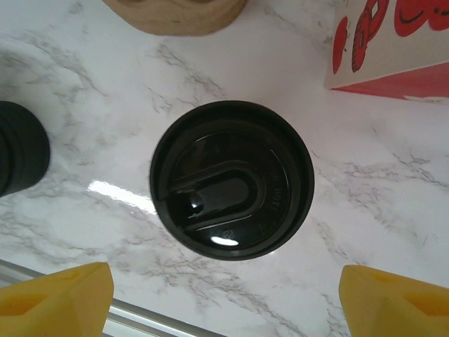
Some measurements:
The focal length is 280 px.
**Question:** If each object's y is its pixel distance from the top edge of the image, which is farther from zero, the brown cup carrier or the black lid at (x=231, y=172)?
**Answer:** The black lid.

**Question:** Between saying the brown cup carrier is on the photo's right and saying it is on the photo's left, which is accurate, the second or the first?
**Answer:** The second.

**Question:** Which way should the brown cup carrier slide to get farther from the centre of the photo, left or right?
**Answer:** Left.

